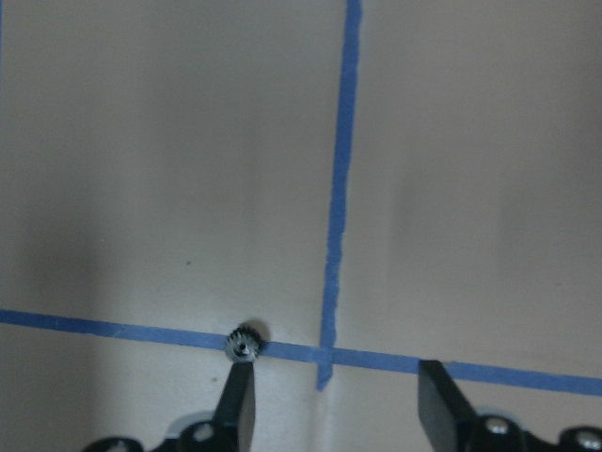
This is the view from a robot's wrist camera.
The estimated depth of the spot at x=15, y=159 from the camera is 11.8 in.
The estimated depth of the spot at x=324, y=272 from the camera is 10.3 in.
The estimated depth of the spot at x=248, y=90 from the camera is 10.5 in.
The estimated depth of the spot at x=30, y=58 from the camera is 11.6 in.
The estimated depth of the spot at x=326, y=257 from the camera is 10.3 in.
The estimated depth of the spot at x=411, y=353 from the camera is 10.0 in.
